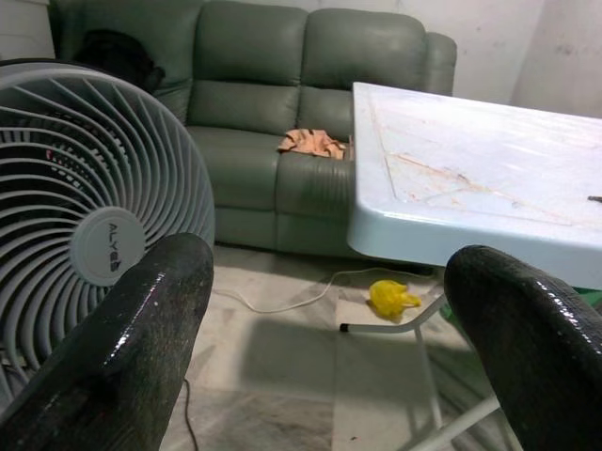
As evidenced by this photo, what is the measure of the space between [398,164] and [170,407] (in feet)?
1.298

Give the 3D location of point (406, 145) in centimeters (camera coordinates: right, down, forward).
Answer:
(13.6, -10.7, 51.7)

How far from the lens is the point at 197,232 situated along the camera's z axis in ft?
1.218

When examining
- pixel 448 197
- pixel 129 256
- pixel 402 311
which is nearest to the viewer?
pixel 129 256

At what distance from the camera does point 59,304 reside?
0.867 ft

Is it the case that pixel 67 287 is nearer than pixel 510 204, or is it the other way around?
pixel 67 287

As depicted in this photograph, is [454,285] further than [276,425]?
No

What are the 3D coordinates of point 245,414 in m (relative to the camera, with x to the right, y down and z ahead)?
(-0.144, 0.457, 0.917)

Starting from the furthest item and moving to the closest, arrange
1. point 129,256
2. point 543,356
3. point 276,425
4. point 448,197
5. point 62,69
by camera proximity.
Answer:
point 276,425 → point 448,197 → point 129,256 → point 62,69 → point 543,356

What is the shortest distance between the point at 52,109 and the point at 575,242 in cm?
40.6

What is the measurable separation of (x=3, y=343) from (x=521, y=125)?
0.843 m

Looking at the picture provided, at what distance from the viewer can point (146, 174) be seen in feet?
1.046

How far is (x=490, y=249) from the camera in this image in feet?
0.300

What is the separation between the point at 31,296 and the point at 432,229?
29.7 centimetres

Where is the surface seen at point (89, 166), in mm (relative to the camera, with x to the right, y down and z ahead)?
(-154, -42, 273)

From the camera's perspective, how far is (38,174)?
0.813 ft

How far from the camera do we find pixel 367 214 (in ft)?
1.068

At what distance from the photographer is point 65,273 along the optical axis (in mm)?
262

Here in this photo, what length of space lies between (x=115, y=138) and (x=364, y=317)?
109.3cm

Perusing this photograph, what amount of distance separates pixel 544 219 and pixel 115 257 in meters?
0.367

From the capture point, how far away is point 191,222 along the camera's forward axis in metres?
0.365

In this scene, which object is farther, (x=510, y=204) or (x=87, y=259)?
(x=510, y=204)

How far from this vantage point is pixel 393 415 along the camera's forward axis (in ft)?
3.141
